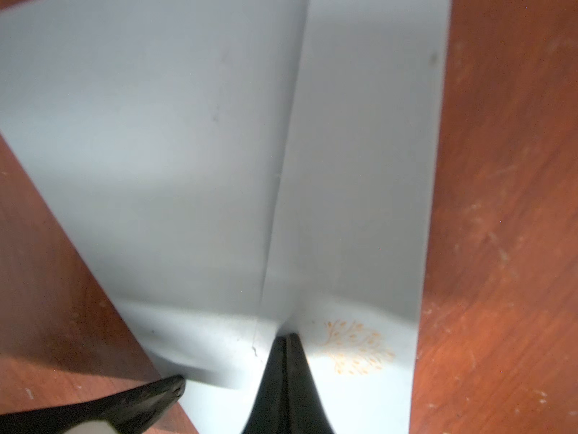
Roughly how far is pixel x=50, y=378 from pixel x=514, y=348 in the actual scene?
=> 20.6 cm
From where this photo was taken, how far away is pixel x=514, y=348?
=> 8.4 cm
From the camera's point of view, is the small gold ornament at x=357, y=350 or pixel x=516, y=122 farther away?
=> the small gold ornament at x=357, y=350
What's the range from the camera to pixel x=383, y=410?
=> 10.9 cm
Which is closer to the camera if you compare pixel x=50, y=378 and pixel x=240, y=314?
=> pixel x=240, y=314
